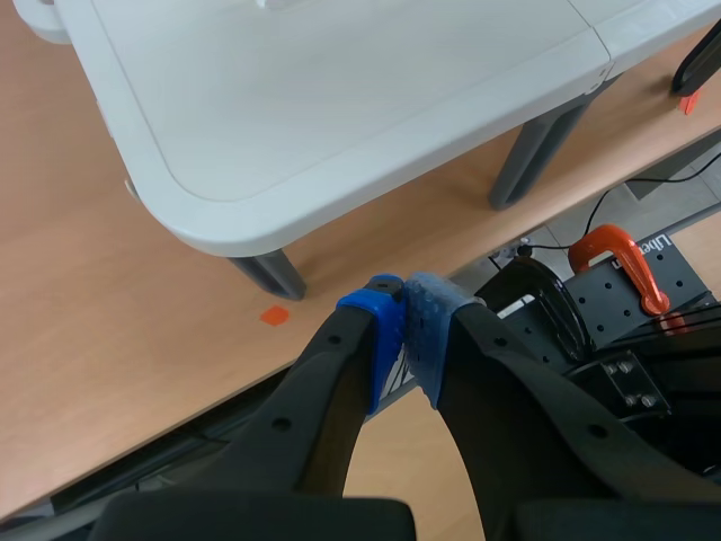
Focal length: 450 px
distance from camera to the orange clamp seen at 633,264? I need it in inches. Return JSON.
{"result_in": 16.2}
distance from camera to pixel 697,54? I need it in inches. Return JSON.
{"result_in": 17.5}
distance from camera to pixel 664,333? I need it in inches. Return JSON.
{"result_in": 12.7}
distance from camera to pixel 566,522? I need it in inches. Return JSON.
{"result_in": 1.8}
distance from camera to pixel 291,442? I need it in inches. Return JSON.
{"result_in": 2.6}
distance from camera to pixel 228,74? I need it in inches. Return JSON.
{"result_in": 9.9}
